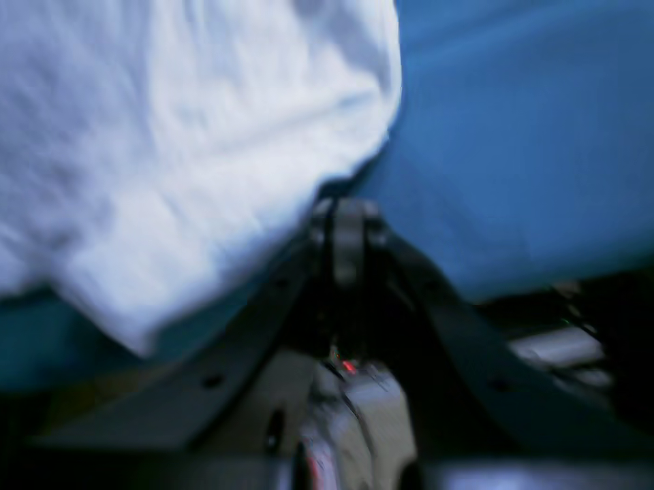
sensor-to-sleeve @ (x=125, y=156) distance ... 33.3 centimetres
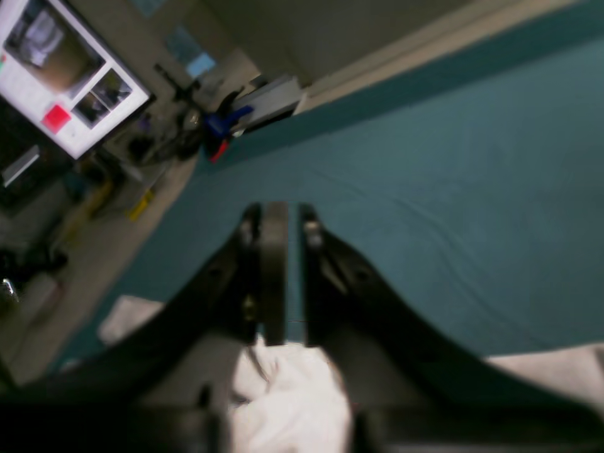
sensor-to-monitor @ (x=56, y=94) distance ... 76.0 centimetres
